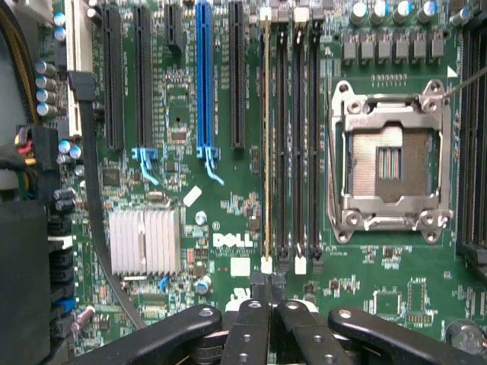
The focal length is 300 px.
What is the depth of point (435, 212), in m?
0.186
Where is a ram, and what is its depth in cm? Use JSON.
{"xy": [266, 137], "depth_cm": 18.0}
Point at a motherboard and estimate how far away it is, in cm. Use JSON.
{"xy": [190, 221], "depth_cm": 20.1}
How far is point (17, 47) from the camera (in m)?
0.186
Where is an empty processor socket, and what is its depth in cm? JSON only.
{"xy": [389, 163], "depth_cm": 18.8}
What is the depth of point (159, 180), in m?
0.201
